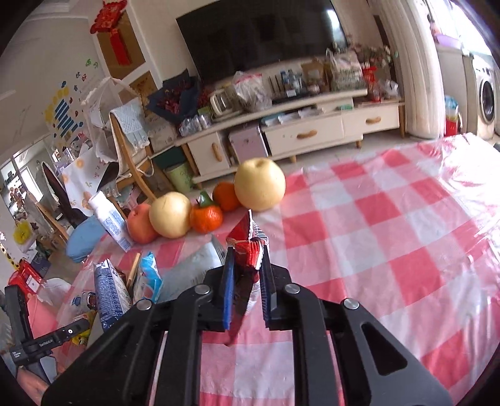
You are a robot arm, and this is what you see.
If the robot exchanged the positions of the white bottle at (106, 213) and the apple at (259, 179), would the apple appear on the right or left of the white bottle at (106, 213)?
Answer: left
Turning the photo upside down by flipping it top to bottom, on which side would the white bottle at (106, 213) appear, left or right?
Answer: left
